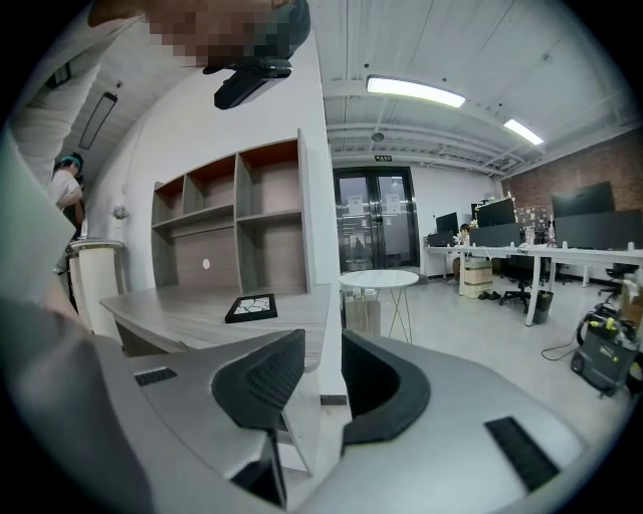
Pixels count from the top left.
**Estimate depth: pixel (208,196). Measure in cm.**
About 65.0 cm.

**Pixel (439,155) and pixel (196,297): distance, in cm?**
My estimate is 444.3 cm.

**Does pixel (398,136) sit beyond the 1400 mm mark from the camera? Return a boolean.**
true

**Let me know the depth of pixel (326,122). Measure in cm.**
Looks like 197.5 cm.

